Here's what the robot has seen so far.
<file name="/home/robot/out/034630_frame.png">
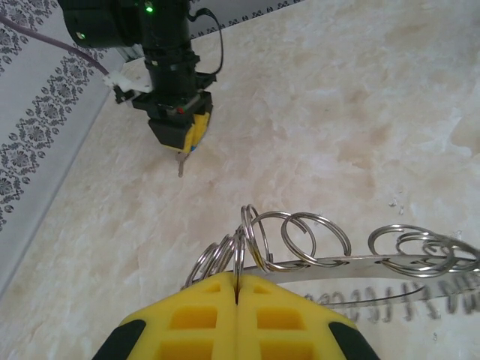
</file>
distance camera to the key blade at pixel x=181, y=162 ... 44.4 cm.
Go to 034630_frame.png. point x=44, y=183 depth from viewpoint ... 57.3 cm.
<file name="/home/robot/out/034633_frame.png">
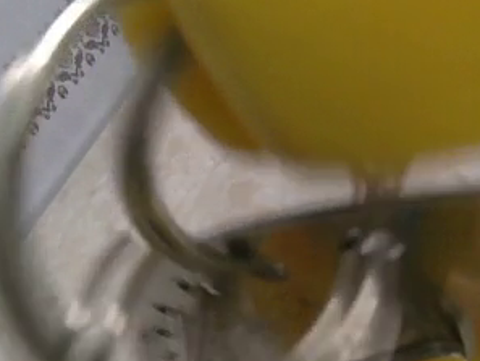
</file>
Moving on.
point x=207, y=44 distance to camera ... 3.1 cm.
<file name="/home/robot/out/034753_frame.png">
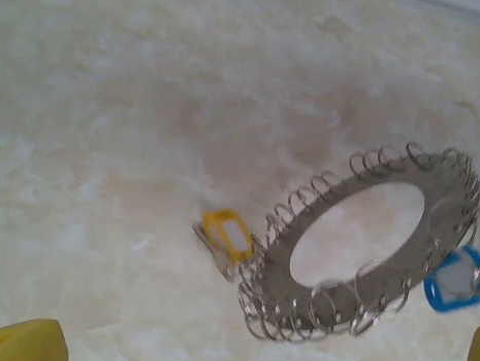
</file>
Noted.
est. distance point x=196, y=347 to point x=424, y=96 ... 31.5 cm.
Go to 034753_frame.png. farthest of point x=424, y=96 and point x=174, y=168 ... Point x=424, y=96.
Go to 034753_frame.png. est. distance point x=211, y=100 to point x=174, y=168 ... 7.3 cm.
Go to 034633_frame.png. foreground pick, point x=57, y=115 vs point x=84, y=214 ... Point x=84, y=214.
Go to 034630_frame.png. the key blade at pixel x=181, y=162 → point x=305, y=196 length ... 20.3 cm.
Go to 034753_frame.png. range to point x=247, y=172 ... 33.7 cm.
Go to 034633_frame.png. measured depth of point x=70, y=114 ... 73.3 cm.
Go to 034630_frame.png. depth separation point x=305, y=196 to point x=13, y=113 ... 21.0 cm.
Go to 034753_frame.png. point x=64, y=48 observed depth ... 35.8 cm.
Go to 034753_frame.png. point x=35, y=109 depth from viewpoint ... 33.2 cm.
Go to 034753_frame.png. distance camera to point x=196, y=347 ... 28.1 cm.
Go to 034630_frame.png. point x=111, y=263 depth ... 40.0 cm.
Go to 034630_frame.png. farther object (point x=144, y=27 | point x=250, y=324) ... Point x=144, y=27.
